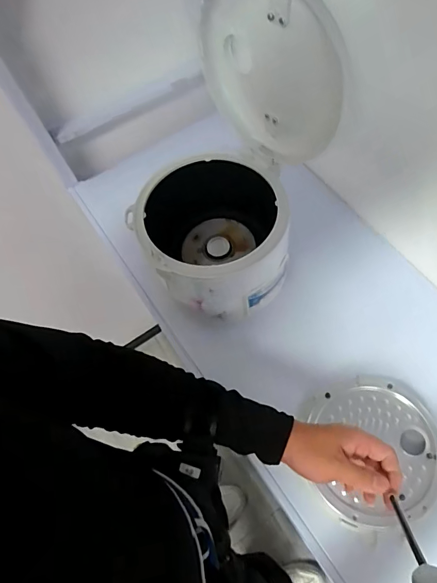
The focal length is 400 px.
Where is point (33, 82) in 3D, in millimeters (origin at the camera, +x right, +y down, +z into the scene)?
(-333, -381, 761)

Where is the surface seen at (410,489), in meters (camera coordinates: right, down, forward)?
(0.256, 0.262, 0.501)

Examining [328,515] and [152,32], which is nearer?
[328,515]

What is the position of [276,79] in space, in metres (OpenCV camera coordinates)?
(0.075, -0.267, 0.499)

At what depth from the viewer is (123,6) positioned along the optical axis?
28.42 inches

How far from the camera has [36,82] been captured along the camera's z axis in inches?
29.98

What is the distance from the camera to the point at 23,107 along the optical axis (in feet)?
2.283

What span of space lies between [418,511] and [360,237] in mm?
414

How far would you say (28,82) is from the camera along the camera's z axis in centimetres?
75.9

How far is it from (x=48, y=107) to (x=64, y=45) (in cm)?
17.1

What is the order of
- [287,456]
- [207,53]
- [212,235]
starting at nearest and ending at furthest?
[287,456]
[207,53]
[212,235]

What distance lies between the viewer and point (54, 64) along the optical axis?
0.916 m

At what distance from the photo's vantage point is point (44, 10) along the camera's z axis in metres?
0.792

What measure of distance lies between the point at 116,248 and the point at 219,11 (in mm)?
589

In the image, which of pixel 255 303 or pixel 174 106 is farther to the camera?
pixel 174 106

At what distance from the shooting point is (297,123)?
20.53 inches

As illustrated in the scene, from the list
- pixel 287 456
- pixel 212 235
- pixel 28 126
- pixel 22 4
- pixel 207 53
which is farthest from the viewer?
pixel 22 4

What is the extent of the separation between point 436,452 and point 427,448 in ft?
0.039

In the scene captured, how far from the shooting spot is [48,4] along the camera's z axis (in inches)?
30.68

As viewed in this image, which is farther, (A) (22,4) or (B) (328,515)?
(A) (22,4)

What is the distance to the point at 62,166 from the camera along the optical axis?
2.744 ft

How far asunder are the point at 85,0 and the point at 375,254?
68.1cm

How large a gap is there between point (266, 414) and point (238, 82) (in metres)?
0.424
